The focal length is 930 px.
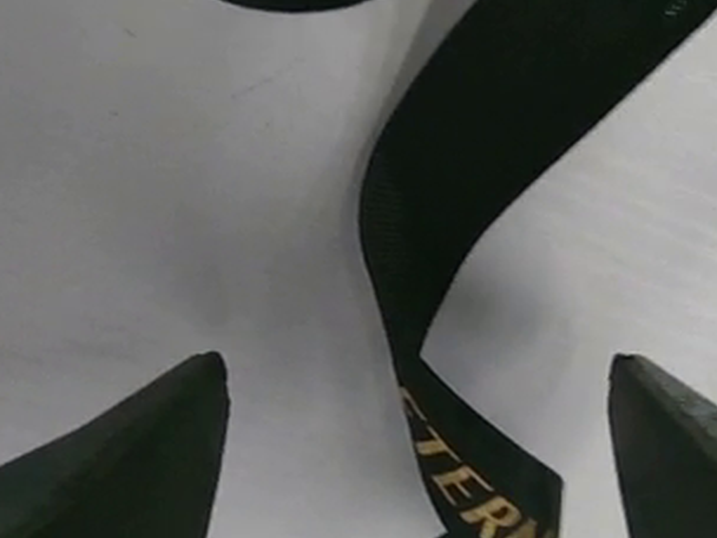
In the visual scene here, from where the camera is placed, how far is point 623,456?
0.14m

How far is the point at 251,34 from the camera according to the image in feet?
0.41

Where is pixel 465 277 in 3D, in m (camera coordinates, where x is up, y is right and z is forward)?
(-0.001, 0.018, 0.151)

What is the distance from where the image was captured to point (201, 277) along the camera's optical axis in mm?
146

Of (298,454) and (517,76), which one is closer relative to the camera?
(517,76)

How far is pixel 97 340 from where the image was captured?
0.15m

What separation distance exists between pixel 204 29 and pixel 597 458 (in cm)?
11.0

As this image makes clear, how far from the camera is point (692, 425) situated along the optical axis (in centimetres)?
10.6

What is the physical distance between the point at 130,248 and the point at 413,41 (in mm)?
52

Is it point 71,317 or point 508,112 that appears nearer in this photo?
point 508,112

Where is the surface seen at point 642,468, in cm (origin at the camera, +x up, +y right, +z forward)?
(-2.7, 3.9, 12.3)

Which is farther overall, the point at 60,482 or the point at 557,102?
the point at 557,102

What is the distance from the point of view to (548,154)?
0.13m

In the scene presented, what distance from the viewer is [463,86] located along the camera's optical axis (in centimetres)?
12.6

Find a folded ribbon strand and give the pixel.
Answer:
(479,480)

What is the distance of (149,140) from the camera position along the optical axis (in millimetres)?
133

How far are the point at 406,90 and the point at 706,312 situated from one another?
0.07m

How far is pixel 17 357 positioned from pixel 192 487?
0.04m
